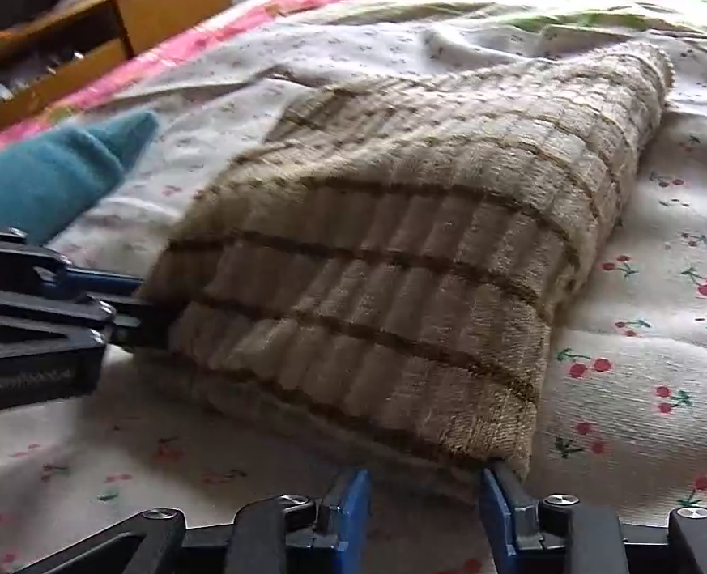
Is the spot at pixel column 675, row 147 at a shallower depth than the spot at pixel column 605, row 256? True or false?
false

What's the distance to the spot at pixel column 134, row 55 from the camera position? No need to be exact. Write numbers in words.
one thousand three hundred sixty millimetres

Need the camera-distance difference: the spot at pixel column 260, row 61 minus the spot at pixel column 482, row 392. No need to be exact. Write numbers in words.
four hundred twenty millimetres

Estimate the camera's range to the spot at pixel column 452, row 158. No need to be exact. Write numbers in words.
two hundred five millimetres

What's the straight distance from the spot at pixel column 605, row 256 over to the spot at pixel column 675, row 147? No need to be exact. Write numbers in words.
one hundred three millimetres

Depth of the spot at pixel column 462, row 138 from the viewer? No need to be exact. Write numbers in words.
two hundred fifteen millimetres

